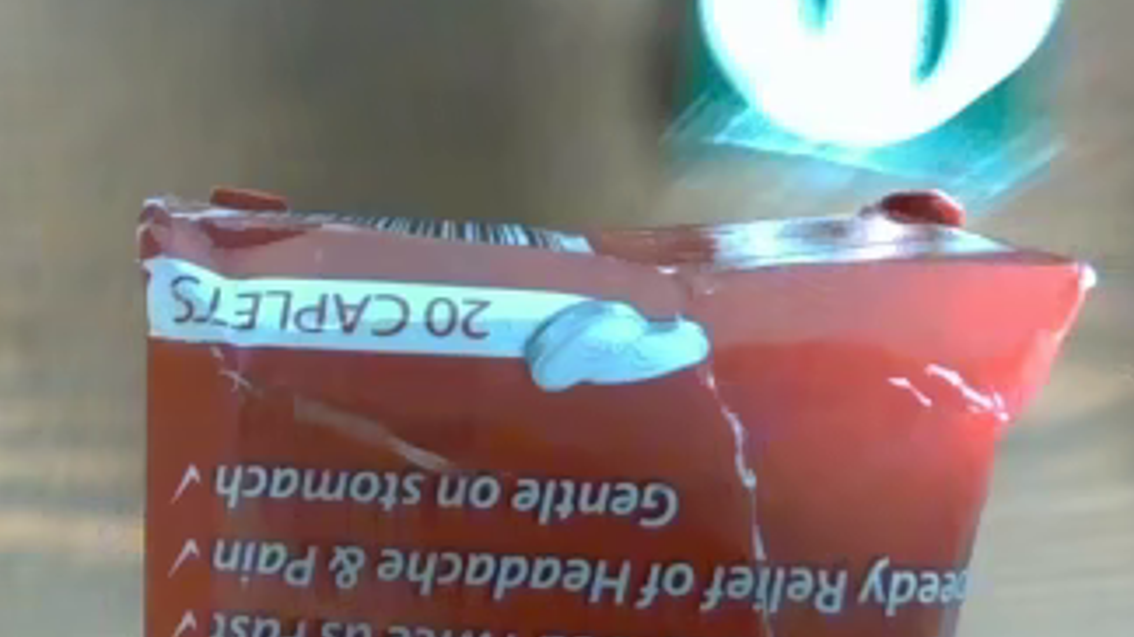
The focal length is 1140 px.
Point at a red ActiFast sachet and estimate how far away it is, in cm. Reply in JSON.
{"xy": [572, 467], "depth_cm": 7.1}
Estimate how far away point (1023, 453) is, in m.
0.22
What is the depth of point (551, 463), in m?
0.07
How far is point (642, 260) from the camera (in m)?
0.07
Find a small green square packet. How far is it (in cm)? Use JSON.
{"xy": [974, 152], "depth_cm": 20.7}
